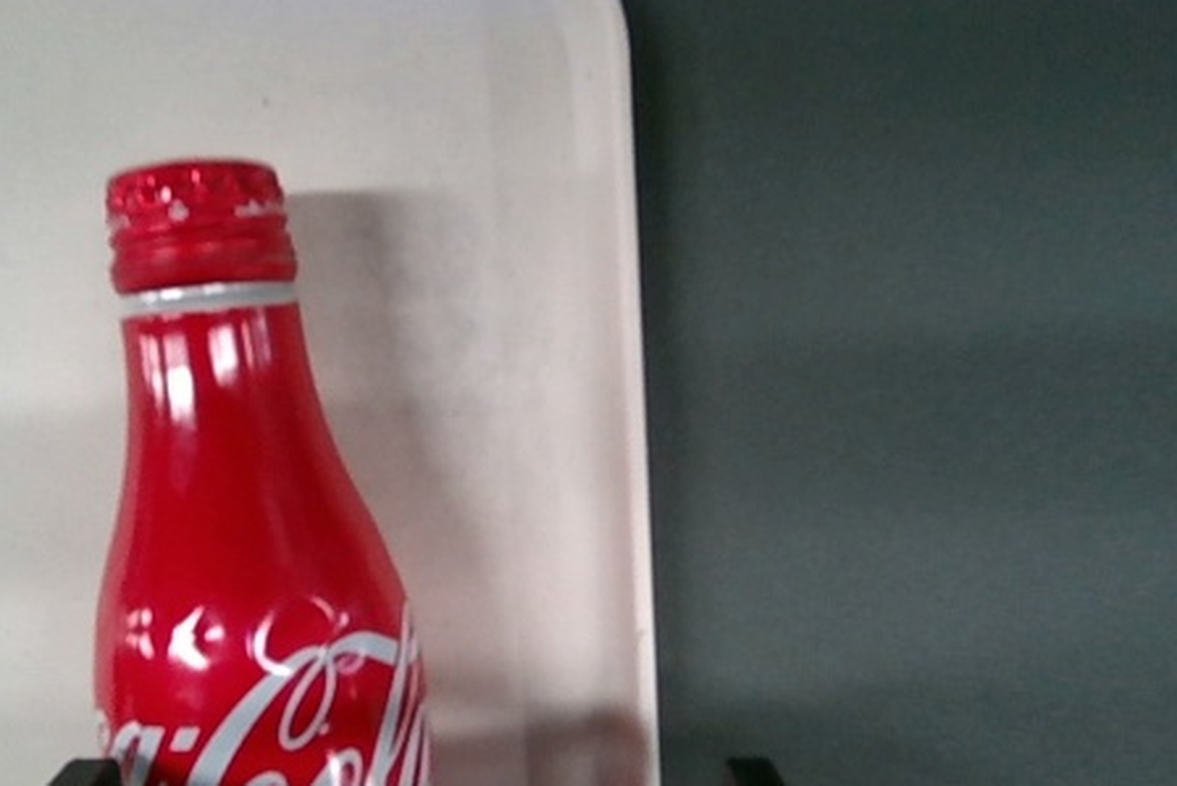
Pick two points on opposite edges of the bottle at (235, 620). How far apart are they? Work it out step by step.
Real span ≈ 4.6 cm
Edge pixels: (99, 637), (406, 599)
Span in the image = √((406 − 99)² + (637 − 599)²) = 309 px
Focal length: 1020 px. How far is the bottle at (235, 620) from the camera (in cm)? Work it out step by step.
Depth = focal length × real span ÷ span in the image = 1020 × 4.6 ÷ 309 = 15.2 cm
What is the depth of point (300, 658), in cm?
14.2
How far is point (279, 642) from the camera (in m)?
0.141
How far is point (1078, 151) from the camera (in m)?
0.177
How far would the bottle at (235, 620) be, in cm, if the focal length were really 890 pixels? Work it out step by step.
Depth = focal length × real span ÷ span in the image = 890 × 4.6 ÷ 309 = 13.2 cm
